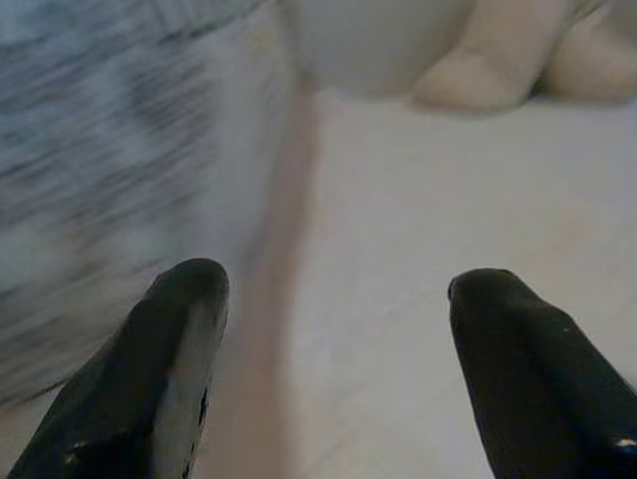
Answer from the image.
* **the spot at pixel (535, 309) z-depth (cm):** 8.0
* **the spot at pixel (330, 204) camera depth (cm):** 64.9
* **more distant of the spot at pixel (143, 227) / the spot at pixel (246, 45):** spot at pixel (246, 45)
